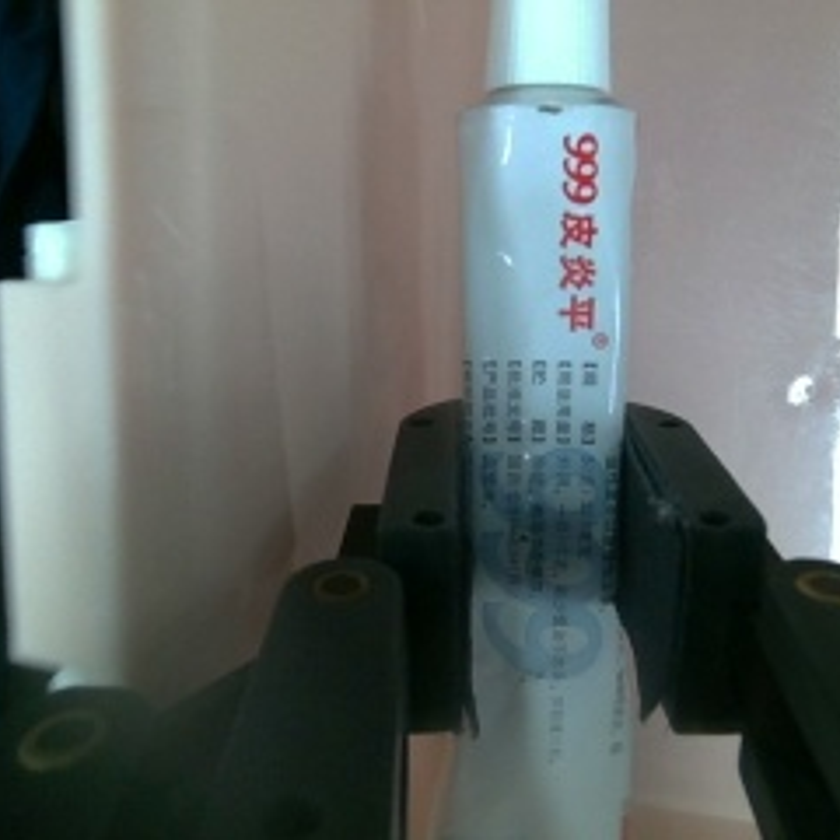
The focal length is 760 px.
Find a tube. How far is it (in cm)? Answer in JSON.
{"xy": [540, 771], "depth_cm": 9.7}
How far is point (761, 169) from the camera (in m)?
0.162
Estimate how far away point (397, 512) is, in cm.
7.8
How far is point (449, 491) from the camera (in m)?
0.082
